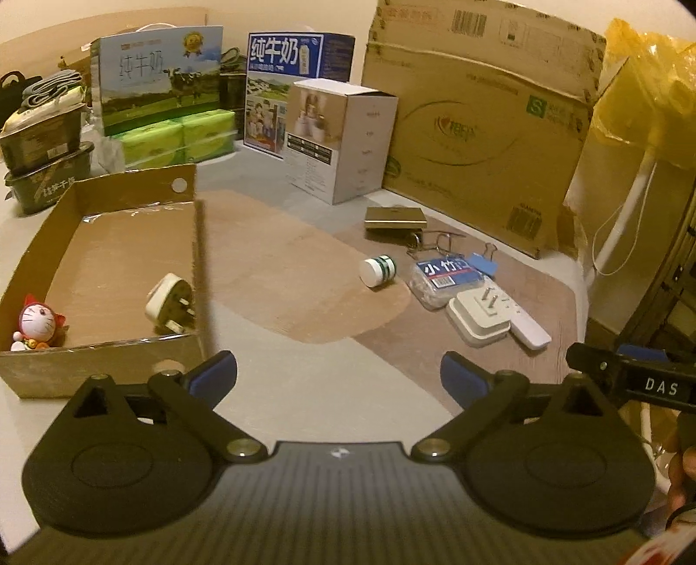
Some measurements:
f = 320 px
**The point at column 615, row 265 and the point at column 123, row 100: distance (centimetres)? Return JSON.**
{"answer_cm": 131.7}

**Can you measure the point at column 200, row 280 to the point at column 188, row 20 (centimetres)? Return JSON.**
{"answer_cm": 186.6}

**the point at column 123, row 100 or the point at column 200, row 280 nearer to camera
Return JSON.**
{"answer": "point at column 200, row 280"}

**Length of the straight line joining the point at column 563, row 401 and the point at column 141, row 156 (centimetres)? Return JSON.**
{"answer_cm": 64.6}

